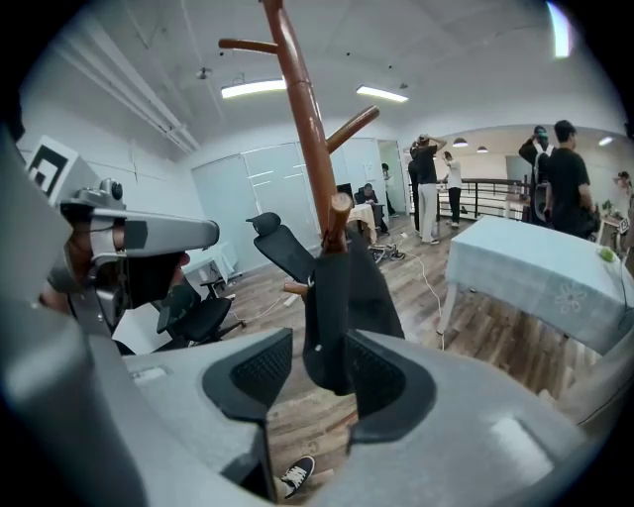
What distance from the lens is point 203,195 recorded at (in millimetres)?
2327

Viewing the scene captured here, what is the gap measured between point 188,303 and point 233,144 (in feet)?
9.176

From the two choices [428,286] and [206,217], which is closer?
[428,286]

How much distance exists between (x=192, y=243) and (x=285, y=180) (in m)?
3.102

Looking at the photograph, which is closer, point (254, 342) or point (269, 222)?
point (254, 342)

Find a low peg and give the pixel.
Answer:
(340,211)

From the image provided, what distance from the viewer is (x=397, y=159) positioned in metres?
3.697

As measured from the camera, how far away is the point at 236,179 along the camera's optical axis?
8.049ft

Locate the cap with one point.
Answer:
[342, 298]

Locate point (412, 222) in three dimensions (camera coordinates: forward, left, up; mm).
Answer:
(3451, -2390, 819)

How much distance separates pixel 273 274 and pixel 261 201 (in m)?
1.448

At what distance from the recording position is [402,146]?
353.4 cm

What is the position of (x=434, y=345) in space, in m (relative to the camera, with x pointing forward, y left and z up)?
(0.832, -0.835, -0.662)

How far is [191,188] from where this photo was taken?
2.202m

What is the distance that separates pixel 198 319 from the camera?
100.2cm

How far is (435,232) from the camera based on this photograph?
259.7cm

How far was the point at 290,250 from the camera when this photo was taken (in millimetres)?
1154

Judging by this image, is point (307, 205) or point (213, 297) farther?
point (307, 205)

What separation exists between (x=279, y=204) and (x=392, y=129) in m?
3.860
